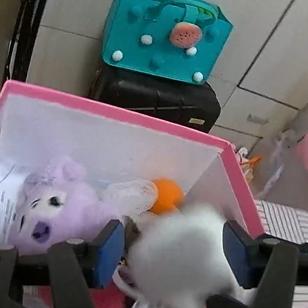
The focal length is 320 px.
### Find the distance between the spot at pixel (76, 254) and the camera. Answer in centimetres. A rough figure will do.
Approximately 11cm

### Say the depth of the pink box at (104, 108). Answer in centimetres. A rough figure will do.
Approximately 25cm

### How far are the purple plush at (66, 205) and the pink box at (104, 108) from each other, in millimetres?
Approximately 85mm

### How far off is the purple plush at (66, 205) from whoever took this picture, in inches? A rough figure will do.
Approximately 8in

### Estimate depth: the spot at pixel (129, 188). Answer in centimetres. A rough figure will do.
Approximately 26cm

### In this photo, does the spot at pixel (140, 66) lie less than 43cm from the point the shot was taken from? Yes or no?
No

